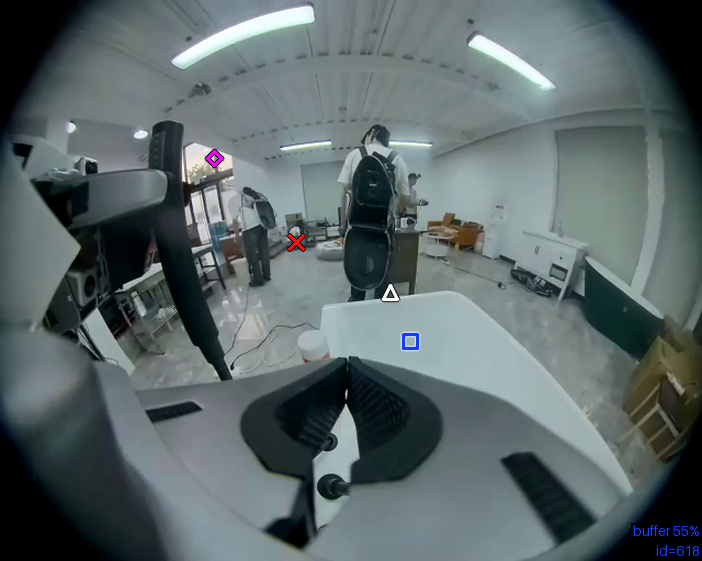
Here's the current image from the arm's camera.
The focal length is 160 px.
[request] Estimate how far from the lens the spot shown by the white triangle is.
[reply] 203 cm
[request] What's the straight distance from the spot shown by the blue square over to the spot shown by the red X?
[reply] 430 cm
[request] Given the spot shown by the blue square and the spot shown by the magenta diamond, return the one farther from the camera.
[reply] the spot shown by the magenta diamond
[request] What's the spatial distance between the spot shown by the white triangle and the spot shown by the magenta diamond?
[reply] 696 cm
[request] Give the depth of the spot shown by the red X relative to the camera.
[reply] 448 cm
